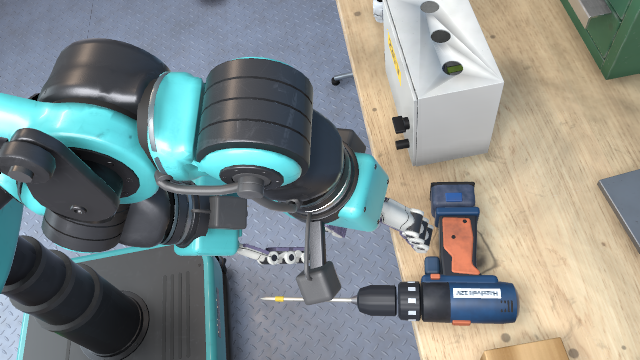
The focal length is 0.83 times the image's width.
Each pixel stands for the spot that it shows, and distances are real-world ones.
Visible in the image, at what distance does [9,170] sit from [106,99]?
0.249 ft

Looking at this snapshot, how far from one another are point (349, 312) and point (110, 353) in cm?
67.8

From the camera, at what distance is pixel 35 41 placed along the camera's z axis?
8.166 ft

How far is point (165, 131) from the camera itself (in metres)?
0.31

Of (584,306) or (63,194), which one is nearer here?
(63,194)

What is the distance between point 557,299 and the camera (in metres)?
0.69

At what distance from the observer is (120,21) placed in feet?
8.14

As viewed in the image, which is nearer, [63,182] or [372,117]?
[63,182]

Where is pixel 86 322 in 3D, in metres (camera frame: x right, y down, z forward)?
(-0.533, 0.325, 1.224)

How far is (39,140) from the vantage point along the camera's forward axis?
0.26m

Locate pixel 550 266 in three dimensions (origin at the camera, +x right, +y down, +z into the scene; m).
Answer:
(0.304, 0.114, 0.708)

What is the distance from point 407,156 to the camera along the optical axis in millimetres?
826

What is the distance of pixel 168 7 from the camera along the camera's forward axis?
2487 mm

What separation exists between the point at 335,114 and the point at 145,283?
3.050 ft

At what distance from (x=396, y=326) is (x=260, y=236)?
21.15 inches

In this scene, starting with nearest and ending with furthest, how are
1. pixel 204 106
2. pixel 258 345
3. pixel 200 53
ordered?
pixel 204 106, pixel 258 345, pixel 200 53

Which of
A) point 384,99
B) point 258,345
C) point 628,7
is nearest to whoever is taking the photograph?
point 628,7

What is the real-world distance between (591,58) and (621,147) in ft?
0.58

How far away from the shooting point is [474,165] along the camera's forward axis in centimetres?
80.2

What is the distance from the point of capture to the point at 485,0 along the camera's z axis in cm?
97.7

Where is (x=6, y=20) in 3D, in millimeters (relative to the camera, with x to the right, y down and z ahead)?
(-1520, -774, 2600)

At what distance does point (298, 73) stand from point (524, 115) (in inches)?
24.29

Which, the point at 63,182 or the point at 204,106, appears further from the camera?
the point at 204,106
